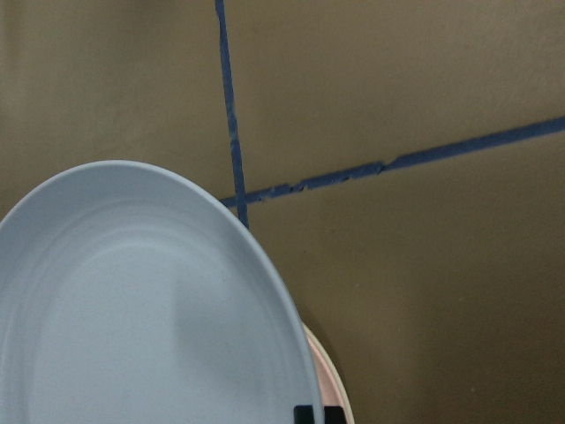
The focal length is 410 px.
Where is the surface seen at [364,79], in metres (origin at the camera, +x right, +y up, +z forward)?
(0.065, 0.107, 0.331)

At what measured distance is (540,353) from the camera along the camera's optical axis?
0.835 ft

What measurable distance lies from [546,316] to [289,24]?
30.7cm

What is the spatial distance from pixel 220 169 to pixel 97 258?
19.0 cm

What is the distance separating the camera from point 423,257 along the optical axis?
29.2 centimetres

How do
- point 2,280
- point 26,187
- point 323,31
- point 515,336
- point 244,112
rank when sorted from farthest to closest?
point 26,187 > point 244,112 > point 323,31 > point 515,336 > point 2,280

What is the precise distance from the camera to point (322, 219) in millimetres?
329

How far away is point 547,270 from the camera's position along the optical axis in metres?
0.26

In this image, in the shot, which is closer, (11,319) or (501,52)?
(11,319)

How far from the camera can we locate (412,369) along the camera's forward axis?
28.4cm

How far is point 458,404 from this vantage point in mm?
269

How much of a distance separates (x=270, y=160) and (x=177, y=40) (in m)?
0.18

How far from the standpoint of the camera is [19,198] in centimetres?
50.2

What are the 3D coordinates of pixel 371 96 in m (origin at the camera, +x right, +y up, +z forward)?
(0.070, 0.091, 0.326)

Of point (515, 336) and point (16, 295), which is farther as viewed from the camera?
point (515, 336)

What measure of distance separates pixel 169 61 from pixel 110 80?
0.08 metres

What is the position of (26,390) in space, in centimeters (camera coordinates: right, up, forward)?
(-13.5, -9.4, 21.3)

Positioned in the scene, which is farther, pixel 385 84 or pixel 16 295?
pixel 385 84

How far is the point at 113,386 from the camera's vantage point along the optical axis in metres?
0.20

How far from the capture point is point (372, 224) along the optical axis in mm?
311

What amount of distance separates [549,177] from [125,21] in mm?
449

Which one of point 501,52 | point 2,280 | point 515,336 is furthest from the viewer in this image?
point 501,52

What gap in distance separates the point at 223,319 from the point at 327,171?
0.18 meters
